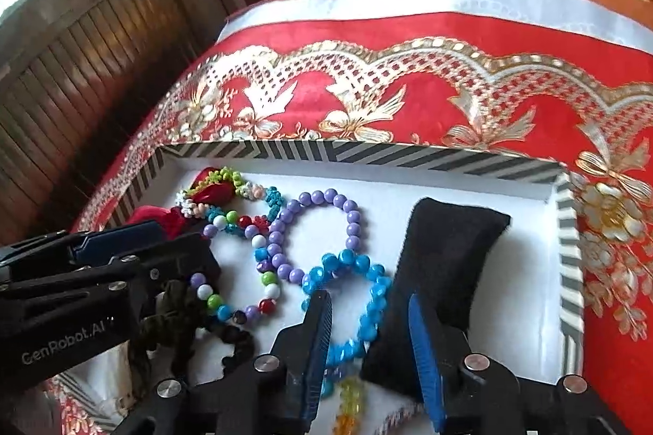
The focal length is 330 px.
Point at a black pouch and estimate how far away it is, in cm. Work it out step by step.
Location: (442, 260)
Opposite edges: (393, 281), (469, 311)
Size in the image = sqrt((469 - 393)**2 + (311 - 281)**2) = 82 px
Physical size ~ 3.9 cm
Depth = focal length * physical size / size in the image = 330 * 3.9 / 82 = 15.7 cm
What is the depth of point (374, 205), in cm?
21.5
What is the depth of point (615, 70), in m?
0.204
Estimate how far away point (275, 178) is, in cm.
24.7
